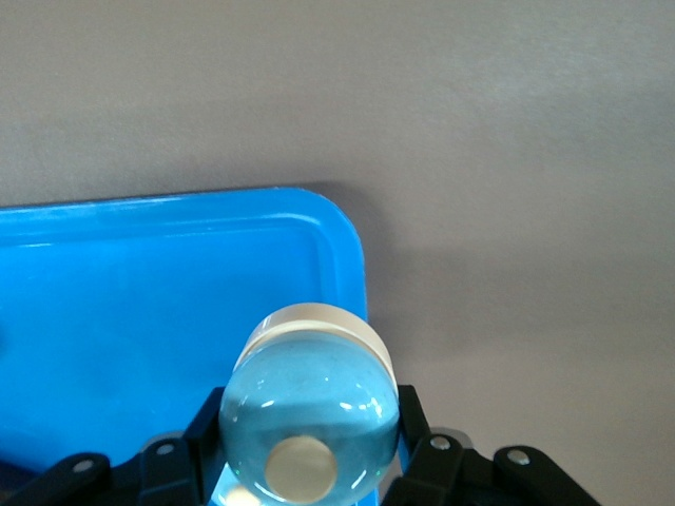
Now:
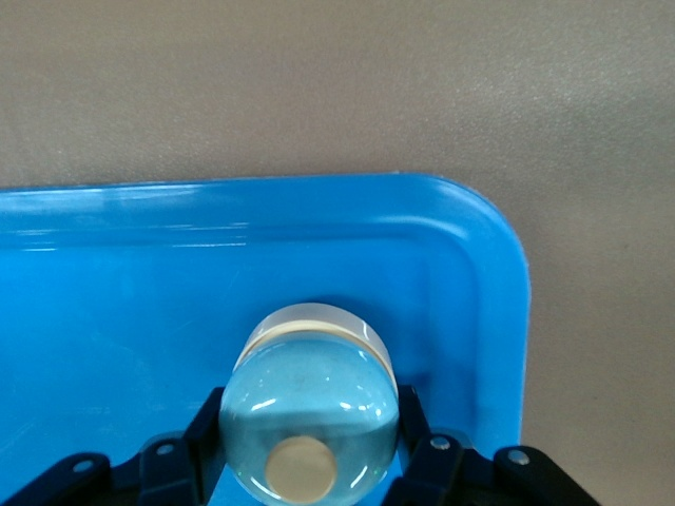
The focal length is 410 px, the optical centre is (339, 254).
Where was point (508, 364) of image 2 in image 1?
[356, 302]
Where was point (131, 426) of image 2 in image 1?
[129, 362]
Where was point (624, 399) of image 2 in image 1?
[455, 328]
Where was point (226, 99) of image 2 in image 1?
[179, 141]
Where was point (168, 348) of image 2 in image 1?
[151, 306]
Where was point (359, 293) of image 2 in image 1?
[274, 264]
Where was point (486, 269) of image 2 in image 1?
[336, 244]
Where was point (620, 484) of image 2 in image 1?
[459, 386]
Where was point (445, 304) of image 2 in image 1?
[328, 268]
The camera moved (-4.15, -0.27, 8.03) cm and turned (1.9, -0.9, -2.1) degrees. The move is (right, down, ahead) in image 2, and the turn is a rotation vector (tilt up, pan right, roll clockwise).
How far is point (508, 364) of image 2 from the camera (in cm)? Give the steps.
In image 1: (356, 302)
Lens distortion: small
Corrected for the turn = (356, 302) rotated by (-1.9, 0.9, 2.1) degrees = (361, 317)
Parallax in x = 361 - 508 = -147 px
Pixels from centre = 361 - 339 = 22 px
Depth = (focal length · move right - pixels from centre · move ahead) / parallax = (410 · (-4.15) - 22 · 8.03) / (-147) = (-1701.5 - 176.66) / (-147) = -1878.16 / (-147) = 12.8 cm
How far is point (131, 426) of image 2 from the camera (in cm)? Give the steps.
In image 1: (129, 362)
Lens distortion: small
Corrected for the turn = (129, 362) rotated by (-1.9, 0.9, 2.1) degrees = (131, 368)
Parallax in y = 368 - 426 = -58 px
Pixels from centre = 368 - 254 = 114 px
Depth = (focal length · move down - pixels from centre · move ahead) / parallax = (410 · (-0.27) - 114 · 8.03) / (-58) = (-110.7 - 915.42) / (-58) = -1026.12 / (-58) = 17.7 cm
